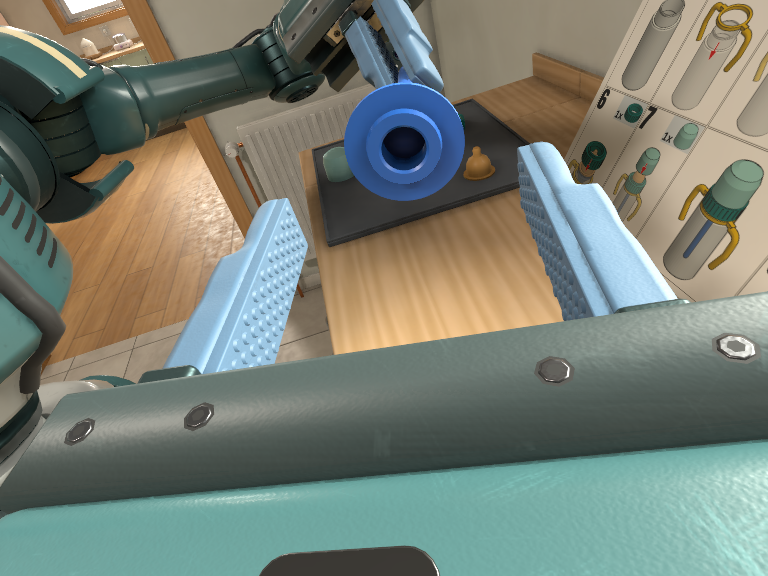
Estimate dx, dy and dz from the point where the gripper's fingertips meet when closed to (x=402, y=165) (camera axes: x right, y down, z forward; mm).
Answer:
(1, -22, 42)

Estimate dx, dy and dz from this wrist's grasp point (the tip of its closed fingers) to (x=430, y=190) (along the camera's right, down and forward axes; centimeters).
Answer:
(1.3, -1.3, 4.6)

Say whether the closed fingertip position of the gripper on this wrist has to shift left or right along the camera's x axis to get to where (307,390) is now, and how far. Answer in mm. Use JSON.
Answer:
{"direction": "left", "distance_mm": 17}

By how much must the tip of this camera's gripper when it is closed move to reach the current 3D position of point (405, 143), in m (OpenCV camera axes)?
(0.003, -0.032, 0.044)

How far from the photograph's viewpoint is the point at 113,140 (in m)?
0.497

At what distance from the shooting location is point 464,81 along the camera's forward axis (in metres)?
1.492

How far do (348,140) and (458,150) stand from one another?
0.044 meters

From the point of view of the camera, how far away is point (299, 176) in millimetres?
1748

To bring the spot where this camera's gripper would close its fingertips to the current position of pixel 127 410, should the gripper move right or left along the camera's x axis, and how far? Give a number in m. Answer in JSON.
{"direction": "left", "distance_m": 0.047}

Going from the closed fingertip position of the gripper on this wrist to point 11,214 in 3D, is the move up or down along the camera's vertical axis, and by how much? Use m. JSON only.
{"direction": "up", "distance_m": 0.025}

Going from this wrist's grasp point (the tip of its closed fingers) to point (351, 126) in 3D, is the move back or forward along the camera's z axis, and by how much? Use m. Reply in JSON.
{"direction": "forward", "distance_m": 0.030}

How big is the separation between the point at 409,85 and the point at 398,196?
0.150 feet

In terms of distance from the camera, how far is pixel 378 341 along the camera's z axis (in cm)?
49.6

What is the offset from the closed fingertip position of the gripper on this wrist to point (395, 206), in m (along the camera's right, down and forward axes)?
(0.011, -0.094, 0.544)

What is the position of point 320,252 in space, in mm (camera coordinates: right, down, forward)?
(-91, -51, 661)

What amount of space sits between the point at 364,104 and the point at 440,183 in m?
0.045

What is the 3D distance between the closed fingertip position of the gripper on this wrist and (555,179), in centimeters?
5.0

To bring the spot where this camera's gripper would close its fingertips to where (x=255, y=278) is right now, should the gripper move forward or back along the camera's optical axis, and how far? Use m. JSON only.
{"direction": "back", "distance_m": 0.032}

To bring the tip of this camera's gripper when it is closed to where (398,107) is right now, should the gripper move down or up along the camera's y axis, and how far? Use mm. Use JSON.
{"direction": "up", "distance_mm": 40}

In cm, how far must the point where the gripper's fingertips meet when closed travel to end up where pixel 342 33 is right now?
18.7
